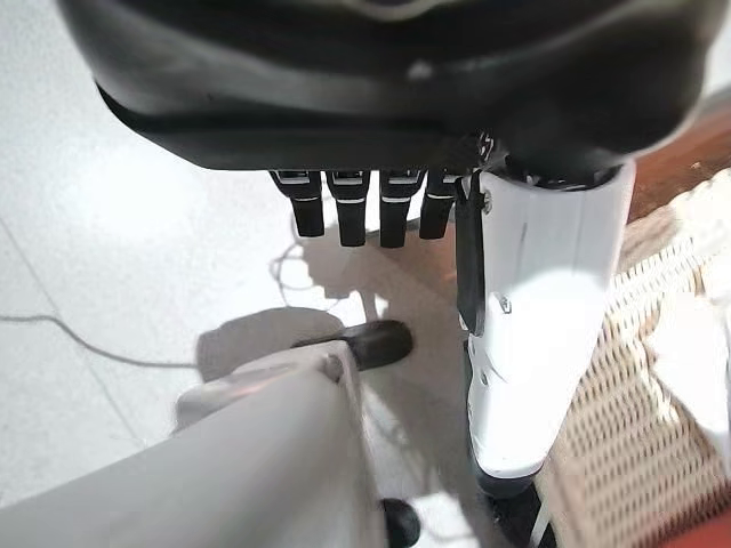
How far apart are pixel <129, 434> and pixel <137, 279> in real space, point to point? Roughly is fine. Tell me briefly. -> About 22 cm.
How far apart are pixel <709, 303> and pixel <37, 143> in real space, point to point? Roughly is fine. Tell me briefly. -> About 74 cm.
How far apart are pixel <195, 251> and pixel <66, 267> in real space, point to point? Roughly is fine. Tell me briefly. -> About 17 cm.
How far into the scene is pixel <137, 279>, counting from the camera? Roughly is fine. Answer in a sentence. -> Its depth is about 51 cm.
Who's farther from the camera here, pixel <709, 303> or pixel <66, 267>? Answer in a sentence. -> I think pixel <66, 267>.
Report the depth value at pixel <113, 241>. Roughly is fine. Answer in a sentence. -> It's roughly 50 cm from the lens.
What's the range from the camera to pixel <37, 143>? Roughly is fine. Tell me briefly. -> Looks like 49 cm.
